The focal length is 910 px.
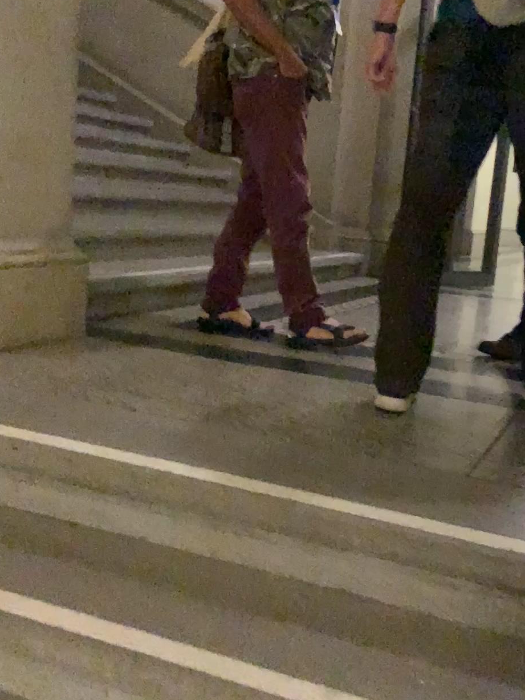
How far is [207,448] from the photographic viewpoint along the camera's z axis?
5.98 feet

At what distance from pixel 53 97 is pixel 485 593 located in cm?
198

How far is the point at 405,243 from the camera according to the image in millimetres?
2310

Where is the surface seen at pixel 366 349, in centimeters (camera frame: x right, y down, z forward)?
(34, 0, 296)

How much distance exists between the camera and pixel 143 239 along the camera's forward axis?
414 cm

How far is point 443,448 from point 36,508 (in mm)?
846

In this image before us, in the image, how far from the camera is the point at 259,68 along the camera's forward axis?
9.77 ft

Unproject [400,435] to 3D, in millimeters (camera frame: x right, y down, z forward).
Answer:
(308, 190, 2038)

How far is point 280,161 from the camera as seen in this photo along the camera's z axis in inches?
121

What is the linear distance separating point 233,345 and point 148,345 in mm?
287

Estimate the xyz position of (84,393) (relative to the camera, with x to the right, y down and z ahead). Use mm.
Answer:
(-422, 100, 2188)

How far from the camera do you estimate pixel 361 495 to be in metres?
1.61

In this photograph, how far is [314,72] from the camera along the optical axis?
120 inches

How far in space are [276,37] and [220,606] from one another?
80.7 inches

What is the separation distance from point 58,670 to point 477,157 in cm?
157

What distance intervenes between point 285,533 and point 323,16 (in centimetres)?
201

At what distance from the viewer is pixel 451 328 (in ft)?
10.6

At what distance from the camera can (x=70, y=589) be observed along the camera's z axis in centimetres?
152
